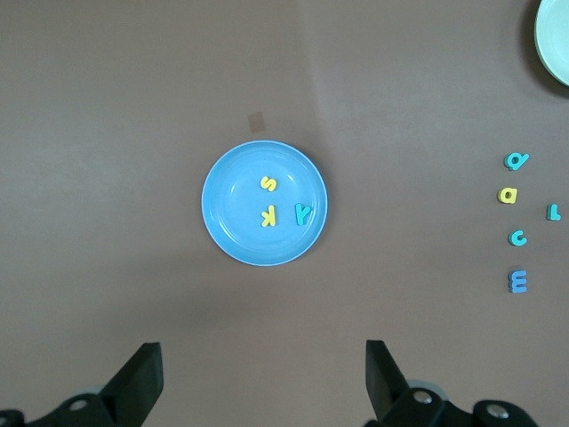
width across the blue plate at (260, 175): 0.196 metres
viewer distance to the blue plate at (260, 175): 0.554 metres
